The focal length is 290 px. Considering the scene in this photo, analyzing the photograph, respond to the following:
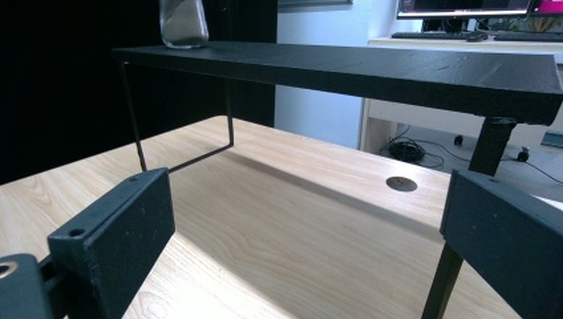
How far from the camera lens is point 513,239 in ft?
0.234

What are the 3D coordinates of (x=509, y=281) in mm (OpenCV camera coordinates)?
(58, 31, 73)

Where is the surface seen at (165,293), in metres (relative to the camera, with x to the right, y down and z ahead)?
(-0.118, 0.137, 0.293)

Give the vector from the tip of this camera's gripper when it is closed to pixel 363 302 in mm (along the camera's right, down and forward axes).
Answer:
(77, 143, 187)

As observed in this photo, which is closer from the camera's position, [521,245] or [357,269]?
[521,245]

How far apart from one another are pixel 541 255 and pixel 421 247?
0.346m

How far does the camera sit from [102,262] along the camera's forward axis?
0.060m

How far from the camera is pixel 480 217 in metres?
0.082

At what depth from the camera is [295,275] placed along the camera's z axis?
0.328m

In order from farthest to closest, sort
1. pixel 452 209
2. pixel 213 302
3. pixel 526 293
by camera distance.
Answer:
pixel 213 302 → pixel 452 209 → pixel 526 293

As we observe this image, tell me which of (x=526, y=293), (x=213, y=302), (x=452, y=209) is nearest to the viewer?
(x=526, y=293)

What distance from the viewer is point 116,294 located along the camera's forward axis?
0.066 m

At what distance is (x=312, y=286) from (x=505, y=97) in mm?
253

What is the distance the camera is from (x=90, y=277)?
0.058 metres

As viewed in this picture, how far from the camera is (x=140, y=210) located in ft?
0.244

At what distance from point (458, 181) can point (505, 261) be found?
2.5cm

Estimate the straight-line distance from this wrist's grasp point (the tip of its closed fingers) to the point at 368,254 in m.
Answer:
0.294

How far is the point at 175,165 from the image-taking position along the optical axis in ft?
1.872

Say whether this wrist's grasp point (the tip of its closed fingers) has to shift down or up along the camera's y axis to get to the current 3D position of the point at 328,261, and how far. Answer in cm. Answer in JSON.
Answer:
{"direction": "down", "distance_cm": 11.8}

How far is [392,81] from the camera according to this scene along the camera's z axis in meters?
0.178

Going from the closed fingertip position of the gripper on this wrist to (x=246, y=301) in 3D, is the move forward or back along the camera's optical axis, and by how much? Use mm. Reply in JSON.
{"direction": "forward", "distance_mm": 179}

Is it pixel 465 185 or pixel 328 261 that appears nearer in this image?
pixel 465 185

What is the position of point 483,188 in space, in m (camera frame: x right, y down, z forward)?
(0.056, 0.008, 0.079)

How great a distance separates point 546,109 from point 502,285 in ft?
0.351

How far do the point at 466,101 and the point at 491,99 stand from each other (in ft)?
0.037

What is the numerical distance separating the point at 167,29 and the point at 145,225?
1.336 ft

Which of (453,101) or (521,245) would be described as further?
(453,101)
